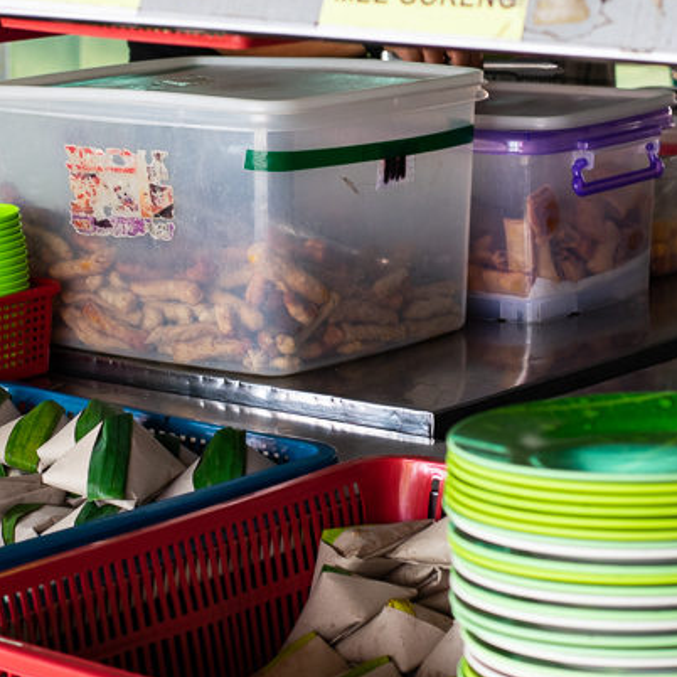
Operator: From where this photo was taken, how far away is the surface at (167, 172)? (Unit: centimetres) Don't use digits.
Robot: two hundred forty-six centimetres
Operator: From where this photo was taken, how far away is the green plate seen at (649, 571)? (Unit: centimetres) Don't use digits.
Robot: one hundred fifty-eight centimetres
Operator: From where this photo was taken, how far away is the container with purple lid seen at (561, 197)? (Unit: centimetres) Don't use digits.
Robot: two hundred sixty-one centimetres
Operator: From where this photo was taken, how far away is the surface at (458, 4)? (Unit: centimetres) Don't use digits.
Robot: one hundred seventy-seven centimetres
Operator: From where this photo was taken, how far away is the surface at (662, 241)? (Unit: centimetres) Don't use digits.
Robot: two hundred eighty-two centimetres
